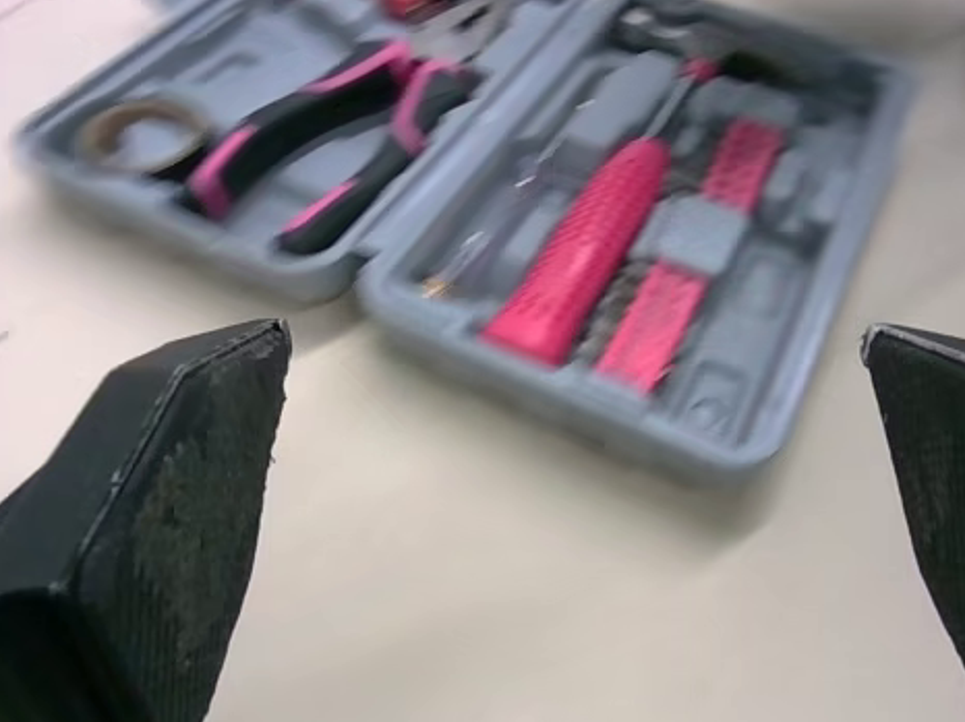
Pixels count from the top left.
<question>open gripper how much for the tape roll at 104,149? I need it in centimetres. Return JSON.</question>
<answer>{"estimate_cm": 4.0}</answer>
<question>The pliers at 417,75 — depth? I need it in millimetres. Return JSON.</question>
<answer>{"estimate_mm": 284}</answer>
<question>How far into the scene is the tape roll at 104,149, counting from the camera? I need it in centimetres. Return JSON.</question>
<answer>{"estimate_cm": 25.7}</answer>
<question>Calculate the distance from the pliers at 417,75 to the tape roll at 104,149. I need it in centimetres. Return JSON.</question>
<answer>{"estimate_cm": 10.5}</answer>
